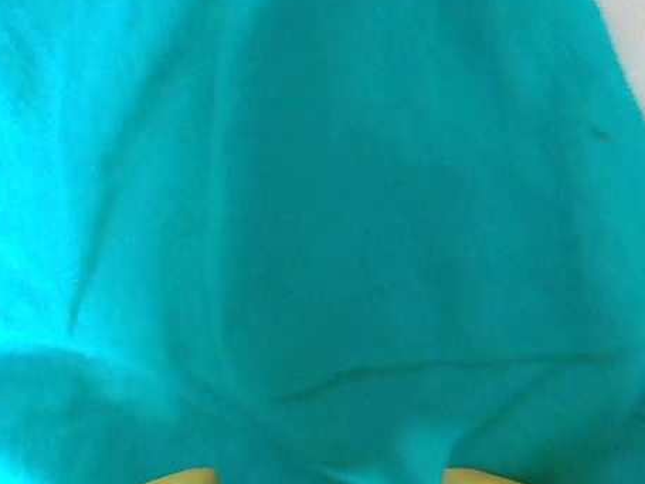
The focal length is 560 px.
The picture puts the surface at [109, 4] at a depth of 9cm.
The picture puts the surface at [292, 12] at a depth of 9cm.
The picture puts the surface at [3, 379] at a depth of 11cm.
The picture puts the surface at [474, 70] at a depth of 8cm.
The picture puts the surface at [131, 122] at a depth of 10cm.
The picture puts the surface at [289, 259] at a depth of 9cm.
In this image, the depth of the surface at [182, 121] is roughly 10cm.
